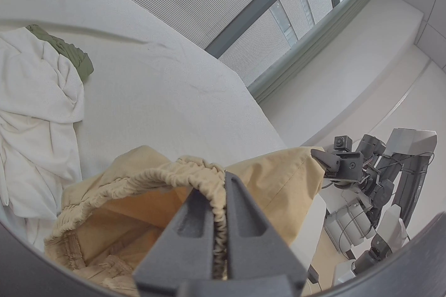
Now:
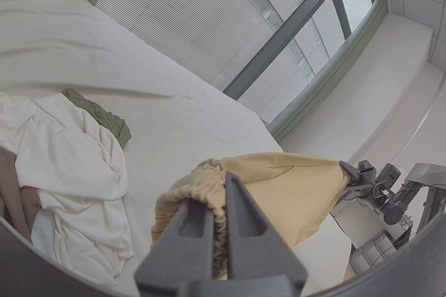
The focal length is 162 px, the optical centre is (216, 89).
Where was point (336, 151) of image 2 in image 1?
[313, 117]
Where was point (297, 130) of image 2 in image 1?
[277, 94]
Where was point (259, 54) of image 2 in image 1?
[243, 13]
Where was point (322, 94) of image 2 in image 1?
[304, 60]
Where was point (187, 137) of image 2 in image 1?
[158, 80]
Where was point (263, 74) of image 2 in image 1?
[246, 33]
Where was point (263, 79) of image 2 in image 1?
[246, 39]
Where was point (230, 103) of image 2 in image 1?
[210, 60]
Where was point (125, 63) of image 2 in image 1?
[96, 8]
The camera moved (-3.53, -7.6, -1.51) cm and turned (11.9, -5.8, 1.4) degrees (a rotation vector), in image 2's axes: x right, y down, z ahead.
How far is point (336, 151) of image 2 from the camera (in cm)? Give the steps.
Same point in image 1: (313, 117)
Lens distortion: too large to triangulate
Depth: about 158.6 cm
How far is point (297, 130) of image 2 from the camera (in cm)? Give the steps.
Same point in image 1: (277, 94)
Lens distortion: too large to triangulate
Depth: about 200.4 cm
